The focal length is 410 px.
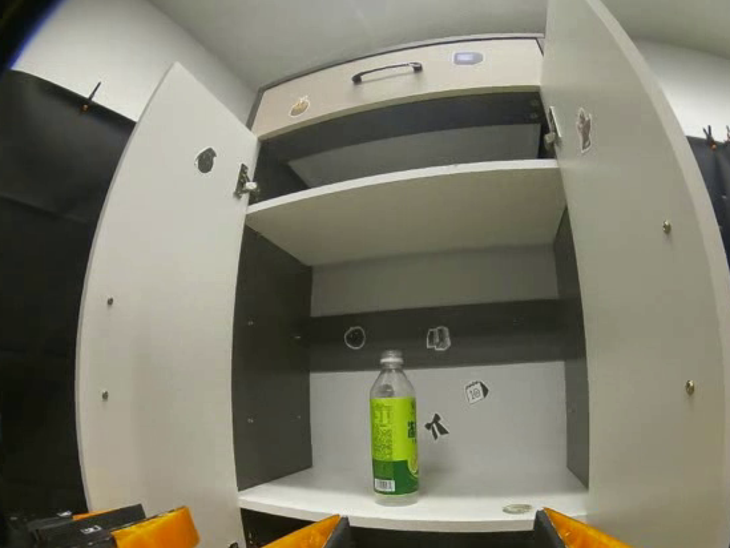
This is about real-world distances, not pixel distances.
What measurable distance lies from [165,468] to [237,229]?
0.408m

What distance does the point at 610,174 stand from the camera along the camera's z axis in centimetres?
27.7

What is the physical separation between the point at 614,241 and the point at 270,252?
56.7 cm

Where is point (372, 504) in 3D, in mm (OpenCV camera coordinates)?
(1, 339, 450)

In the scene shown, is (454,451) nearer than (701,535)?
No

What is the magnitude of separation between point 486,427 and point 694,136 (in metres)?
1.205

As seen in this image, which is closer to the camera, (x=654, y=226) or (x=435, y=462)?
(x=654, y=226)

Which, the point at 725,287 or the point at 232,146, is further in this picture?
the point at 232,146

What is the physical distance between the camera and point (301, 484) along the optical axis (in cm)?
57.0

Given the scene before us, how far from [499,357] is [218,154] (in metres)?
0.637

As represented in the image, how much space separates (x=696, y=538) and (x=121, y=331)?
0.521 m

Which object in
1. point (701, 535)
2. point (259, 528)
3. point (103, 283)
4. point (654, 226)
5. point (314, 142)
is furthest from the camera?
point (314, 142)

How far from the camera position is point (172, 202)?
0.473 metres

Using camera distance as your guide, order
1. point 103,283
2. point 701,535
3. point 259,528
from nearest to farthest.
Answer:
point 701,535, point 103,283, point 259,528

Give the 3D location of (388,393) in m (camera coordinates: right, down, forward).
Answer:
(0.030, 0.177, 0.510)

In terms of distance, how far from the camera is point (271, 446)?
0.619 meters

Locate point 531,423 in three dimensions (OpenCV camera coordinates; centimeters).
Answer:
(30.0, 29.8, 63.6)

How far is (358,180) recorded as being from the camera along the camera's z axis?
0.563 metres

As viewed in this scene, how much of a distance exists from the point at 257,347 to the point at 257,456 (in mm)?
202

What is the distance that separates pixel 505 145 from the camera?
662 mm

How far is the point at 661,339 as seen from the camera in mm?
199

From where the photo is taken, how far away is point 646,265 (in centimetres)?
22.3

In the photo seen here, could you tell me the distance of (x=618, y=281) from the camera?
0.284 m
